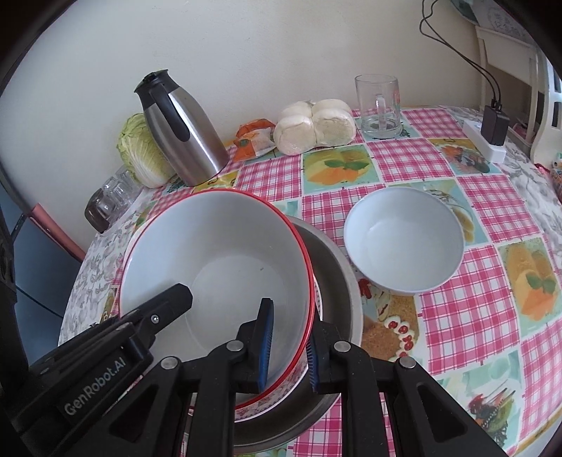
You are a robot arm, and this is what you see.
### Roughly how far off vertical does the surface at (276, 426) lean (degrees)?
69

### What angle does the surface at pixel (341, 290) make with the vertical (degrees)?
67

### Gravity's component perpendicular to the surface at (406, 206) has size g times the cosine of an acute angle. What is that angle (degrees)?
49

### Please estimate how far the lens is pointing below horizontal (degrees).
47

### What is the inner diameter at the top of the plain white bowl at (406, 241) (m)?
0.103

